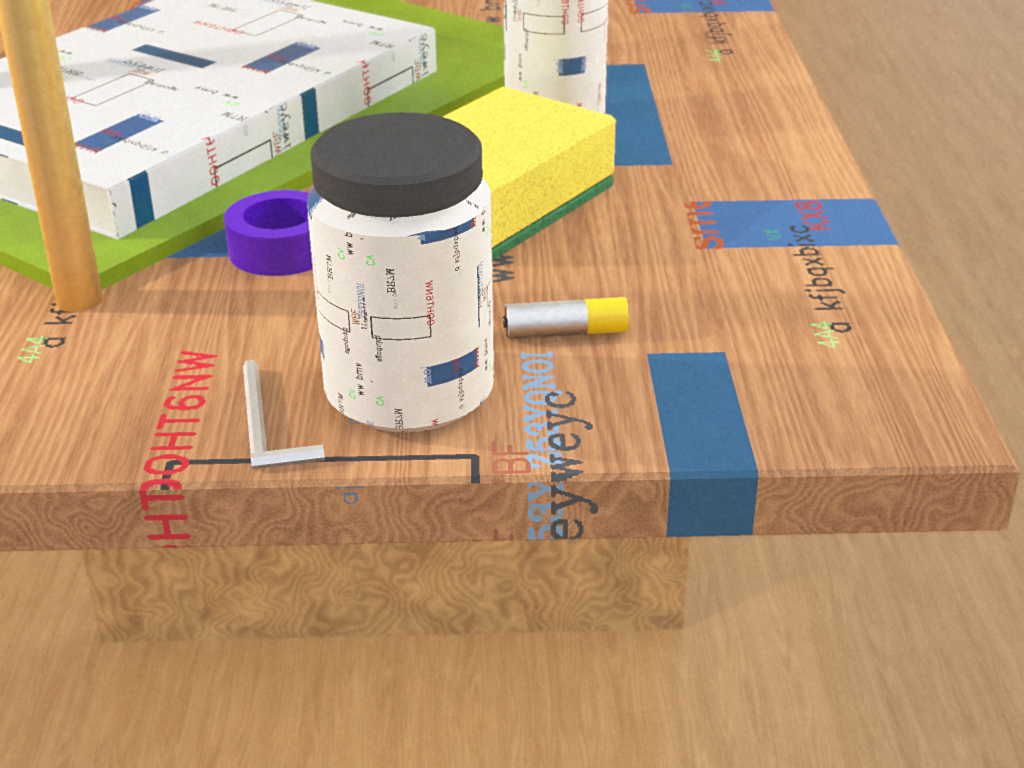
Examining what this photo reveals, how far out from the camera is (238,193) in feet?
2.315

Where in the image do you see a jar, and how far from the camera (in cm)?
[402, 269], 50.5 cm

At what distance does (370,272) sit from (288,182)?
0.745 ft

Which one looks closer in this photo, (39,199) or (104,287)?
(39,199)

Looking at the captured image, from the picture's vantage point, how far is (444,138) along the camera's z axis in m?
0.518

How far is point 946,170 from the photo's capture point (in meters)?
2.516

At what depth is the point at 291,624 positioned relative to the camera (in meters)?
1.538

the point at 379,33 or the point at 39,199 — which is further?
the point at 379,33

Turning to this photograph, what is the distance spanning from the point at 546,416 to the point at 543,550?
0.948m

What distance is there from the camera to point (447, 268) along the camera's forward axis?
511mm

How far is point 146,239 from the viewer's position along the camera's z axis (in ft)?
2.184

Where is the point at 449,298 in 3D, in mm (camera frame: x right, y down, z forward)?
(-22, -30, 517)

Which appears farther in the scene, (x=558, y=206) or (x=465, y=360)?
(x=558, y=206)

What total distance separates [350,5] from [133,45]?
17.7 centimetres

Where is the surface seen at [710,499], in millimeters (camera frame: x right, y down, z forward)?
(72, 42, 532)

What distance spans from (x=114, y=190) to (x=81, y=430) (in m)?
0.147

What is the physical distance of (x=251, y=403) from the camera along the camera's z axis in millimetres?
557

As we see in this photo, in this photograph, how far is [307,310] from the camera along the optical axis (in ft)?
2.055
